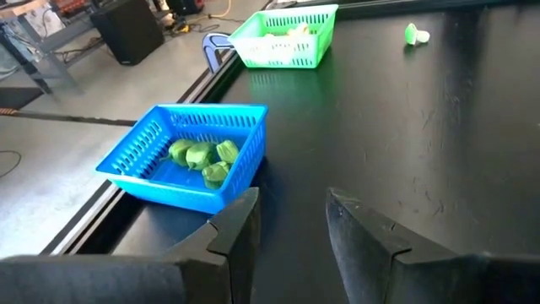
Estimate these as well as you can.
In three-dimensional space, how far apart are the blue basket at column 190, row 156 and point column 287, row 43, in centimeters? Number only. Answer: 22.5
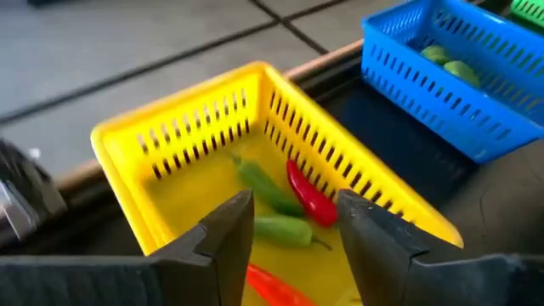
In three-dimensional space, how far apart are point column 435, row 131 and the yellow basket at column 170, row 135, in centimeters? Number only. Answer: 20.3
